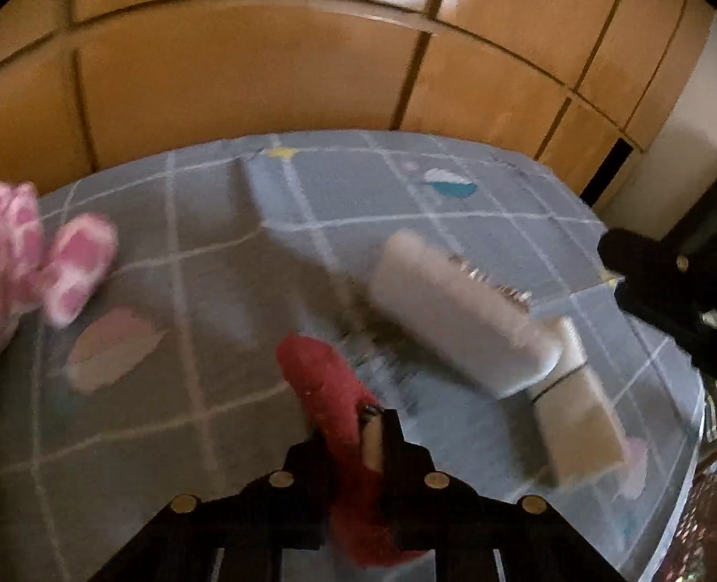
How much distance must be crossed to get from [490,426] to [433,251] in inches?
3.94

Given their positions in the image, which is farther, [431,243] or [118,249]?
[431,243]

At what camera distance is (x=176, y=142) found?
28.1cm

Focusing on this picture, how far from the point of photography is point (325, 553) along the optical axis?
0.10 meters

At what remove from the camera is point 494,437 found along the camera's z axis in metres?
0.15

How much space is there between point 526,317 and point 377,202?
0.16m

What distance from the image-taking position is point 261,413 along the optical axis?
13.4cm

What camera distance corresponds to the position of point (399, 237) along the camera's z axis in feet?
0.50

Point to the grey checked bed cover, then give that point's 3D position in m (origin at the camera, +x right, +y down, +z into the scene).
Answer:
(178, 294), at (-0.105, -0.001, 0.165)

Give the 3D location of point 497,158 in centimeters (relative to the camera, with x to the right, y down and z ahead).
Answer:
(20.3, -20.2, 41.4)

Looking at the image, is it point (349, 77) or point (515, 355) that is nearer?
point (515, 355)

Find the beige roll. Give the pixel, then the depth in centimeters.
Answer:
(578, 419), 13.7 centimeters

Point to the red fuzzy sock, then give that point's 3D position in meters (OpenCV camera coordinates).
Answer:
(328,382), at (-0.010, 0.030, 0.101)

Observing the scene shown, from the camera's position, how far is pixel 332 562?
3.77 inches

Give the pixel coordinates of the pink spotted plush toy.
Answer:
[1, 273]

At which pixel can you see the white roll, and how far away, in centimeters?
[458, 315], 14.1 centimeters

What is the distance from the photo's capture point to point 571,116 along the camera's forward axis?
0.50 meters

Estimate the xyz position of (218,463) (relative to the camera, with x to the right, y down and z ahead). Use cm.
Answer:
(-6.2, 7.3, 11.5)

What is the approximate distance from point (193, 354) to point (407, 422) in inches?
4.52

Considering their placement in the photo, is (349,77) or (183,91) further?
(349,77)

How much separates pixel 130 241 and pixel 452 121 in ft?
1.49

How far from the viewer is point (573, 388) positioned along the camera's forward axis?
0.483ft
